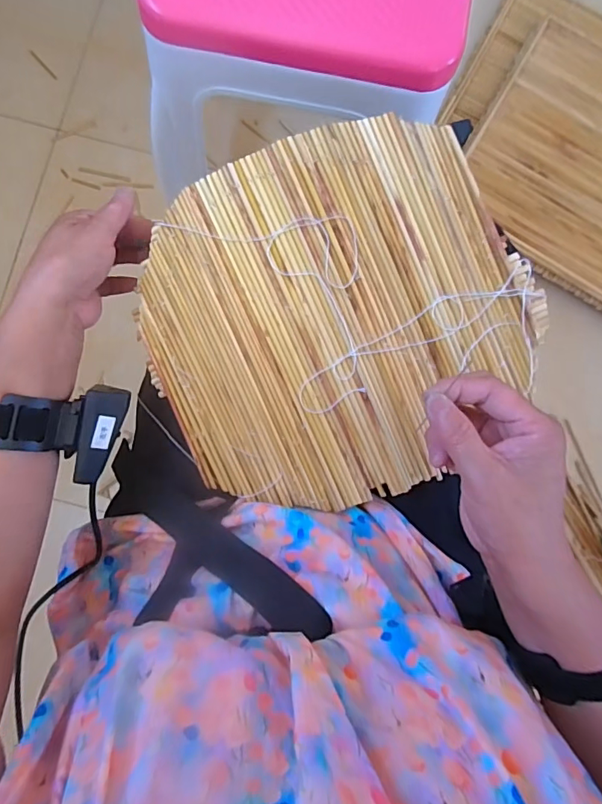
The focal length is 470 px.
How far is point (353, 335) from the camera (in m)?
0.363
